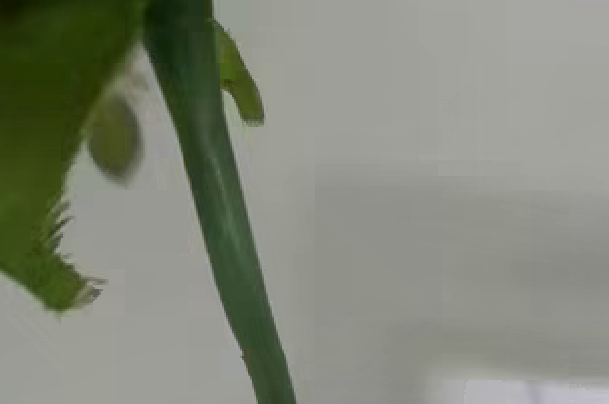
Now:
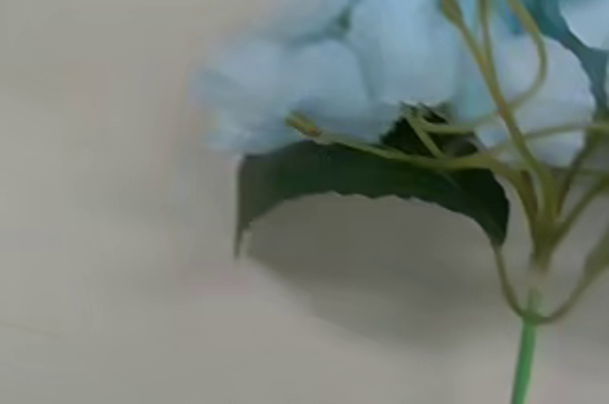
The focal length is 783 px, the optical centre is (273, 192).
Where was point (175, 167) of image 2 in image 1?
out of view
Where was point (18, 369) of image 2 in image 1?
out of view
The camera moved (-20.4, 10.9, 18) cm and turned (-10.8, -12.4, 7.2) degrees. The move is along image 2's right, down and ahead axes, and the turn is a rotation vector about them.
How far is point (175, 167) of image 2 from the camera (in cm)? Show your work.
In image 1: out of view, so can't triangulate
Estimated depth ≈ 27.0 cm
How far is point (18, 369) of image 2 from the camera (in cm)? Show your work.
In image 1: out of view, so can't triangulate
Estimated depth ≈ 28.2 cm
